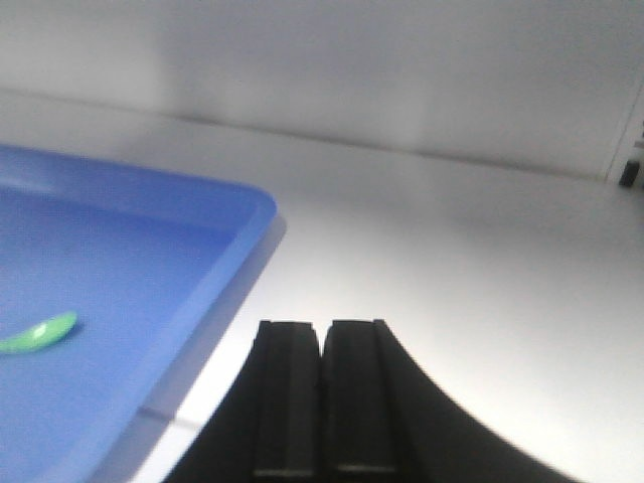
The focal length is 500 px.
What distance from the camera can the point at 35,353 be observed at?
0.852 feet

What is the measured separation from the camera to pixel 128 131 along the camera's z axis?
0.523m

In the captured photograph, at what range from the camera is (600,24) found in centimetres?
42.2

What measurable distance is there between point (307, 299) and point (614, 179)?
1.115ft

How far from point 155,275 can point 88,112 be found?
32.9cm

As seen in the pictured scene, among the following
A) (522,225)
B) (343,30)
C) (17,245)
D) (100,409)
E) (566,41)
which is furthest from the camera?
(343,30)

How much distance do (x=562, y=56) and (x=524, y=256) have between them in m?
0.197

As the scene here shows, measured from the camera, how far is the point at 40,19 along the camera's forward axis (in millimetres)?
564

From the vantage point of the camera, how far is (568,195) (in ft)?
1.471

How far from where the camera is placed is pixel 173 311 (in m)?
0.289

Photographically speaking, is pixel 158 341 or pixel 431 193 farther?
pixel 431 193

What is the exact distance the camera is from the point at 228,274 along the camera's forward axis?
0.279 metres

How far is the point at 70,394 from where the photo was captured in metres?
0.238

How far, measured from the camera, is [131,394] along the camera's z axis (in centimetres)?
20.7

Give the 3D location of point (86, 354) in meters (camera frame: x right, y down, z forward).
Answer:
(-0.120, 0.068, 0.260)

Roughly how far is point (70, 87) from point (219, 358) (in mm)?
472

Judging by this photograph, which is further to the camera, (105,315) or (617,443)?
(105,315)

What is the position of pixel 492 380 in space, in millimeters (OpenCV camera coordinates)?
(92, 84, 268)

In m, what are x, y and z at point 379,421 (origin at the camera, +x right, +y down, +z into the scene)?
(0.010, 0.032, 0.082)

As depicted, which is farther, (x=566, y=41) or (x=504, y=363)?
(x=566, y=41)

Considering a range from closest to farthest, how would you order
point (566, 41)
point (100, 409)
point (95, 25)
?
point (100, 409), point (566, 41), point (95, 25)

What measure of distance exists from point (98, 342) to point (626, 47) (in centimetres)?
45.9

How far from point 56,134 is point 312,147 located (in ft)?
0.844
